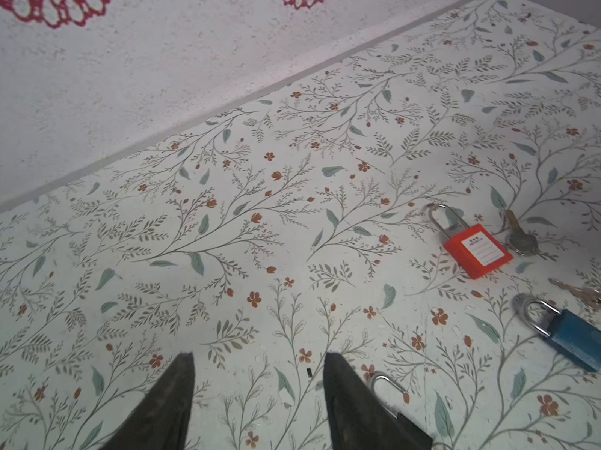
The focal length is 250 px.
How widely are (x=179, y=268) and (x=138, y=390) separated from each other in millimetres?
132

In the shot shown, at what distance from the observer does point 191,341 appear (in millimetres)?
273

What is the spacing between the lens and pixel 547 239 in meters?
0.336

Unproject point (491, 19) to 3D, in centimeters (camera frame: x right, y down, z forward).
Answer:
(35.6, -36.8, 55.1)

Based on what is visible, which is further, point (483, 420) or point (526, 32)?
point (526, 32)

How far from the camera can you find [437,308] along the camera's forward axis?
29.7 cm

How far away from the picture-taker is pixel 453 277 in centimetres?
31.4

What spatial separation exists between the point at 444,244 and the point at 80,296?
1.512ft

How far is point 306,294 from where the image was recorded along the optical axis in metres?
0.301

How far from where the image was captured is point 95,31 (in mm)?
310

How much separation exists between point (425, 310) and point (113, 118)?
542 millimetres

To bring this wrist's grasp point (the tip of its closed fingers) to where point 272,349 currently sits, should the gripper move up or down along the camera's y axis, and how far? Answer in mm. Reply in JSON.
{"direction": "down", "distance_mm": 76}

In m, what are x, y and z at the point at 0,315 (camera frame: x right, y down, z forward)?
(-0.406, 0.116, 0.277)

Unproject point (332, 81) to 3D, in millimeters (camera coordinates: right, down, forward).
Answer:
(55, -251, 486)

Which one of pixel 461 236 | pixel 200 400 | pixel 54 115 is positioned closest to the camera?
pixel 200 400

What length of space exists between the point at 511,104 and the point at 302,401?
49.2 centimetres

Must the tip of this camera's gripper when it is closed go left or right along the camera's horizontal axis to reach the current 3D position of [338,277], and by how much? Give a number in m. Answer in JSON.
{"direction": "right", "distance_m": 0.059}

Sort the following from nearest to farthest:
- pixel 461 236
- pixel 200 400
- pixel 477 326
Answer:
pixel 200 400, pixel 477 326, pixel 461 236

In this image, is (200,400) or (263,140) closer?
(200,400)

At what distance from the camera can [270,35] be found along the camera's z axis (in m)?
0.458

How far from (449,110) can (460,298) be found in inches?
11.18

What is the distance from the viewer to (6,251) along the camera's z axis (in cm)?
32.0

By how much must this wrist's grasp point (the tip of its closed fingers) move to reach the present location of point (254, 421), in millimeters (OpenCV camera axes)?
(-29, 129, 150)

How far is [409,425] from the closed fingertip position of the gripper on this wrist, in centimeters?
21.7

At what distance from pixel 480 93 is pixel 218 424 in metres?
0.565

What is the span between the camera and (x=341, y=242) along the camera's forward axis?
0.333 metres

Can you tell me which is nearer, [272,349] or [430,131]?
[272,349]
